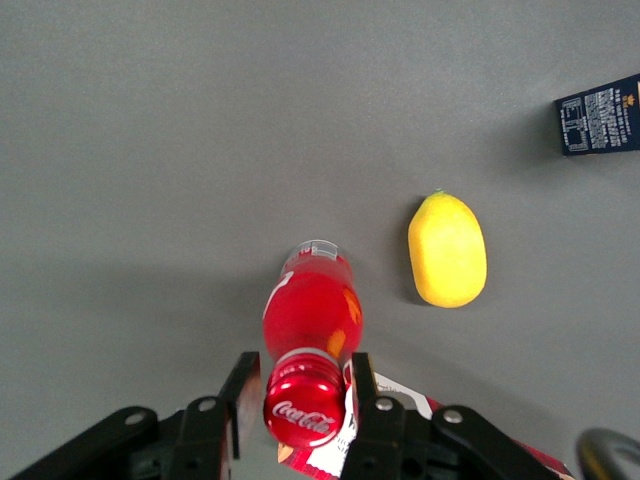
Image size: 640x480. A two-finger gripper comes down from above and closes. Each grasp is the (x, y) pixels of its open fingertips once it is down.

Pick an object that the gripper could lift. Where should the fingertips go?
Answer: [[382, 263], [496, 230]]

